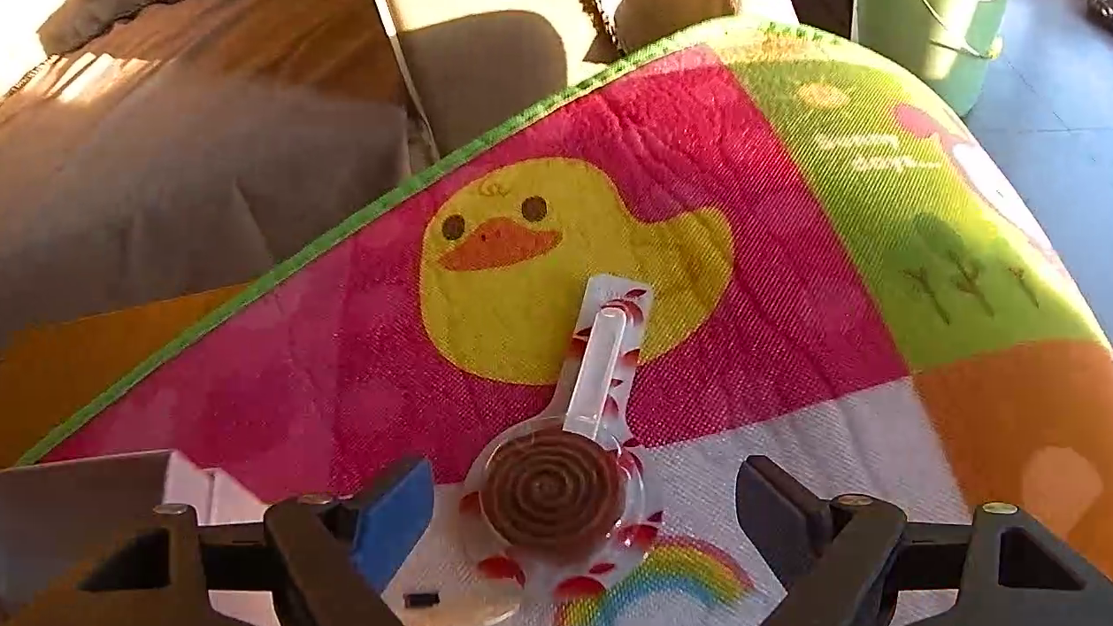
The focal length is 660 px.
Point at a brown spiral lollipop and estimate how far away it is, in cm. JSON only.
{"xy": [554, 496], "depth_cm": 18.1}
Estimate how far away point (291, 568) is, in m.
0.07
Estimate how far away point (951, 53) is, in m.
0.97
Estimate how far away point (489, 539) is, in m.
0.18
